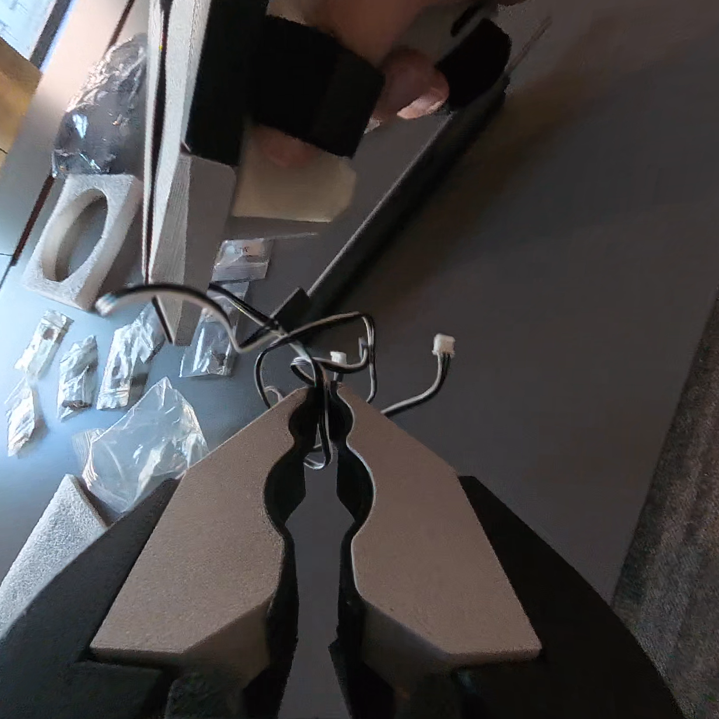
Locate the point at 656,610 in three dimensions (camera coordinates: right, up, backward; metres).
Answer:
(0.575, -0.495, -0.895)

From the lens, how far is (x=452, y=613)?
66mm

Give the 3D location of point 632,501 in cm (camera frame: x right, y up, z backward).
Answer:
(9.3, -5.0, -16.4)

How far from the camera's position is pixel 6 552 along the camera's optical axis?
0.319m

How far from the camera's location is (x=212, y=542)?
0.076 meters

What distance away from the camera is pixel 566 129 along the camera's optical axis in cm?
23.7

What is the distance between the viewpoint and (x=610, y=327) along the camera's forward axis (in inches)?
7.51

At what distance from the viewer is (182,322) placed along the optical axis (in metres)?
0.158

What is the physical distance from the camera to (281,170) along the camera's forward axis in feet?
0.491

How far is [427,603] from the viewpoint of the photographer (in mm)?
67

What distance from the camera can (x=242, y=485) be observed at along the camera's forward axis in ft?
0.294
